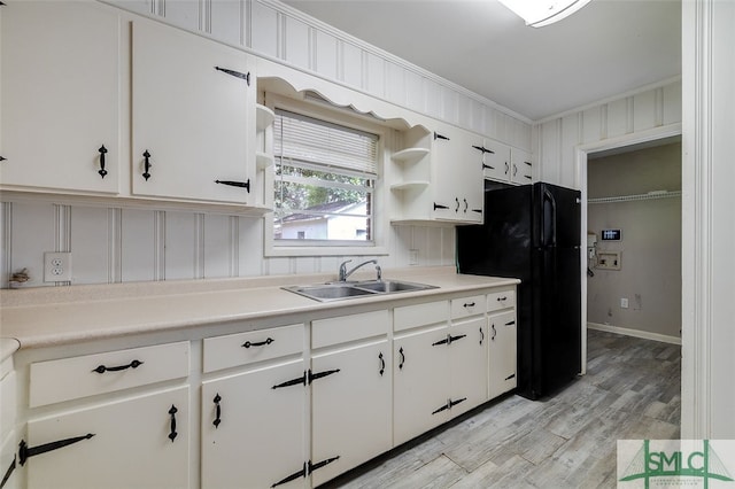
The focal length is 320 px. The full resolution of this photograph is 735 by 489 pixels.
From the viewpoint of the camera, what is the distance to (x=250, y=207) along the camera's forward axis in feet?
5.14

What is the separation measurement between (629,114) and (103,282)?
401 centimetres

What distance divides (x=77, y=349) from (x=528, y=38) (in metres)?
2.80

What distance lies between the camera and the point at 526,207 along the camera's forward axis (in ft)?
7.94

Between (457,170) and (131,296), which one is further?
(457,170)

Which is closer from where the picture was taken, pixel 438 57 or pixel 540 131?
pixel 438 57

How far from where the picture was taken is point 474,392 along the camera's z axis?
84.7 inches

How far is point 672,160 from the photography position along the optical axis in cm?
372

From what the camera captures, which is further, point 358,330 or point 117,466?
point 358,330

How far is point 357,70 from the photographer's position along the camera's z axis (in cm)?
213

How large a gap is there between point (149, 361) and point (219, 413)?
0.33m

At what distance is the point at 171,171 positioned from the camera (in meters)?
1.35

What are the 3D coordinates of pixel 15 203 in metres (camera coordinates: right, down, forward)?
(-1.43, -0.17, 1.28)

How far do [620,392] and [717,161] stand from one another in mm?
2303

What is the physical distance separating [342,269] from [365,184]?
76cm

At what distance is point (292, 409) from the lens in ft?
4.46

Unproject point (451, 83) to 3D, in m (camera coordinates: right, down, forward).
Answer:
(0.72, -1.37, 2.67)

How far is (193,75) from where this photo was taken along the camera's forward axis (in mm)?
1386

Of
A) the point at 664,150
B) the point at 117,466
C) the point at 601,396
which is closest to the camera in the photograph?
the point at 117,466

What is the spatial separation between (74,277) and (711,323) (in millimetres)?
2429

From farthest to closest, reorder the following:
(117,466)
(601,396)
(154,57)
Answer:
1. (601,396)
2. (154,57)
3. (117,466)

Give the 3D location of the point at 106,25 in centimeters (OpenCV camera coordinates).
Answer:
(-101, -84, 121)

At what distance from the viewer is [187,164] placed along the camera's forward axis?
1.38m
